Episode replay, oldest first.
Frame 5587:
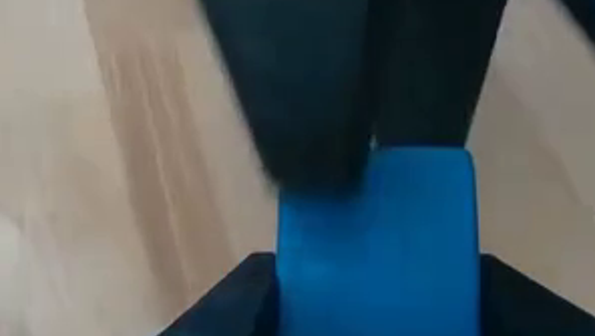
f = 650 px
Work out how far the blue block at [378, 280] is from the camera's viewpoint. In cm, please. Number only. 9.2
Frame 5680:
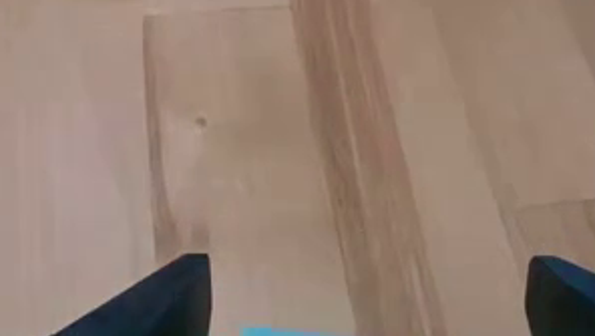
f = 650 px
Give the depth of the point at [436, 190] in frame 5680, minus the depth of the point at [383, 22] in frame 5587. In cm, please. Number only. 10.6
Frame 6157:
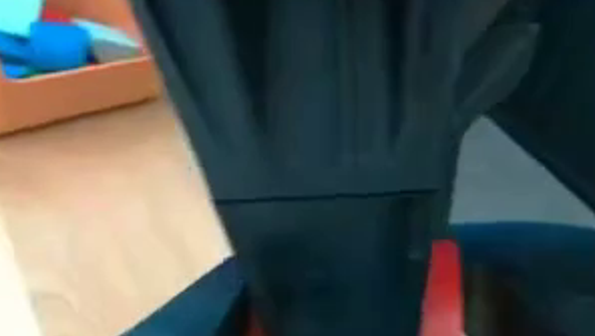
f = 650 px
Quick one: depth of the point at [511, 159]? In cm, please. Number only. 226.5
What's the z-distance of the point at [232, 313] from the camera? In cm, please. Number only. 8.5
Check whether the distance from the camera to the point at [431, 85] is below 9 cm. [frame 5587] No.
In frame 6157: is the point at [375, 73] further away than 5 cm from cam Yes.
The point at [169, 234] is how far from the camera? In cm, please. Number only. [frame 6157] 32.3
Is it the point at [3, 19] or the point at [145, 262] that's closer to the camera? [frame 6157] point at [145, 262]
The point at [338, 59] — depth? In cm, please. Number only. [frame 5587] 7.8
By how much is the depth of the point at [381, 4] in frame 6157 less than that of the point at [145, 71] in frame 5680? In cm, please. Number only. 11.8
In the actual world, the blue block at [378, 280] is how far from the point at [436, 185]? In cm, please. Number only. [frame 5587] 1.6
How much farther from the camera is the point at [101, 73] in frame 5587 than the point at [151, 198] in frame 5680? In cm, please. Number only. 4.7
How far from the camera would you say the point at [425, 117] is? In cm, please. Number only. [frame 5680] 19.6
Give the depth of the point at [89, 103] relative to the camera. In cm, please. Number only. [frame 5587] 21.4
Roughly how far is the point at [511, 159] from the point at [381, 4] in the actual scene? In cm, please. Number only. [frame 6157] 230.9
